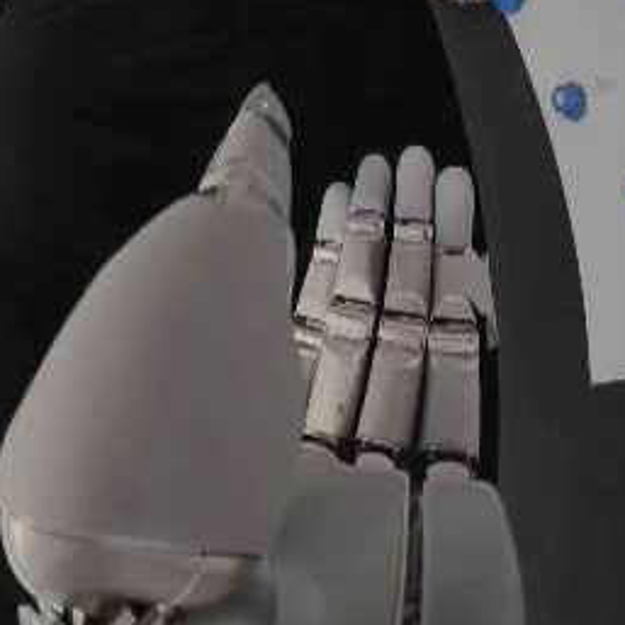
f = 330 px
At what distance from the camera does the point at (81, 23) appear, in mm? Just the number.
729
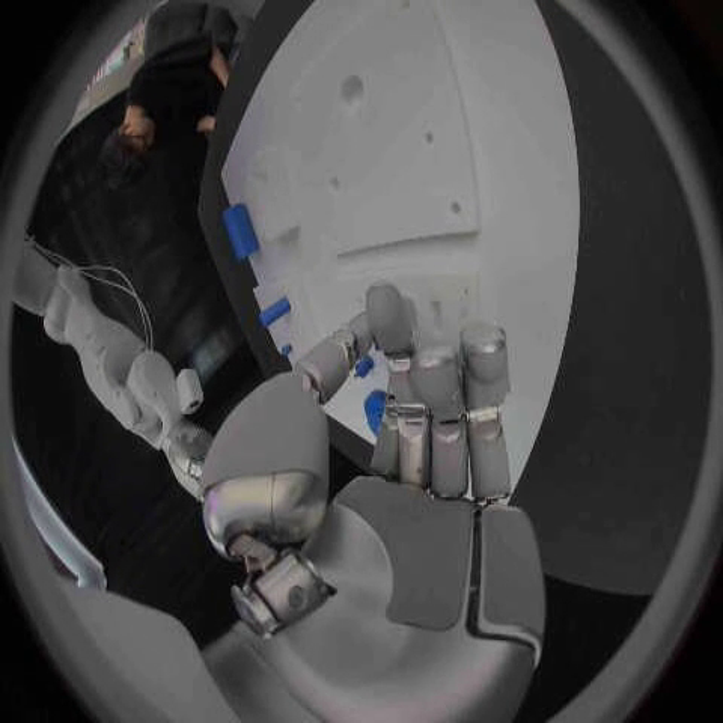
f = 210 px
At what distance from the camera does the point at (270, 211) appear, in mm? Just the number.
162
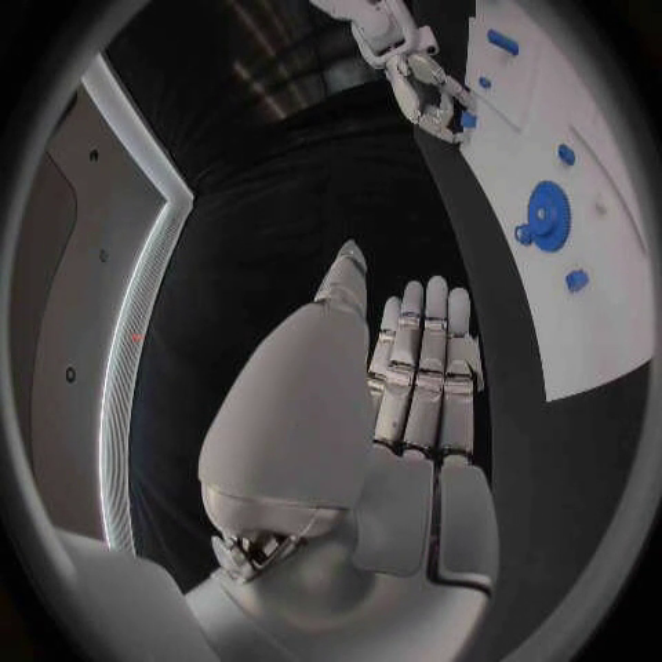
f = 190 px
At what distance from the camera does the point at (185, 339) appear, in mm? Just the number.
778
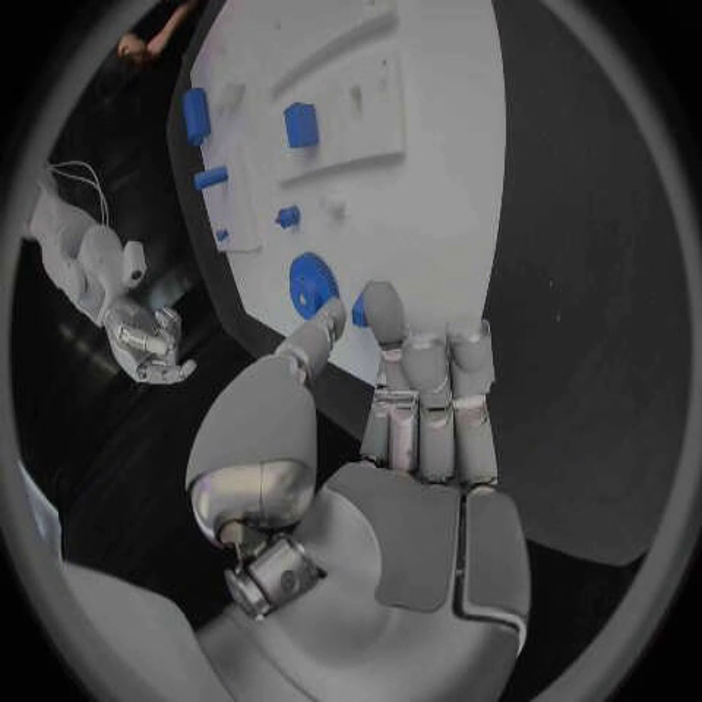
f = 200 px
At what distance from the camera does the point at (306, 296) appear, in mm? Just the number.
176
